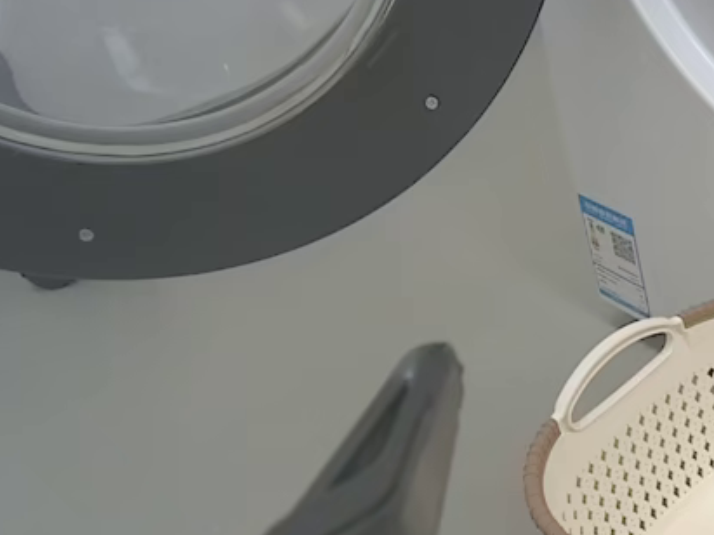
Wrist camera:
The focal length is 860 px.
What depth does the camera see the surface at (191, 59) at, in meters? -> 0.488
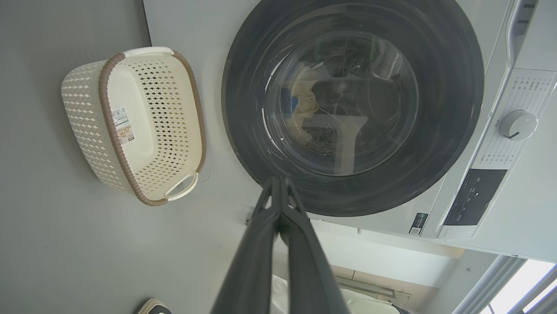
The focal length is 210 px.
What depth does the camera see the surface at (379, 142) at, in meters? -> 0.465
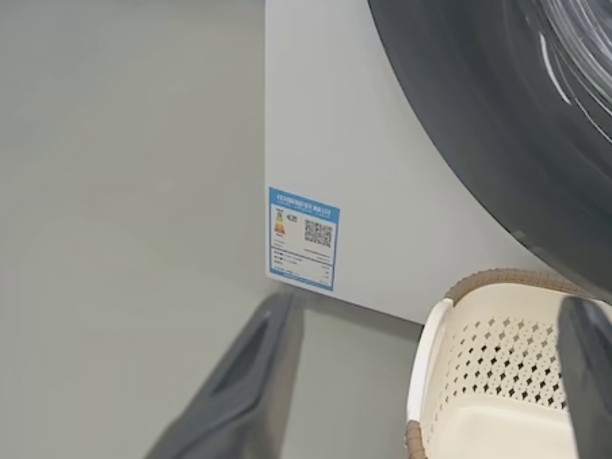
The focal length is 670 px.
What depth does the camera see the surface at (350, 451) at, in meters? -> 0.566
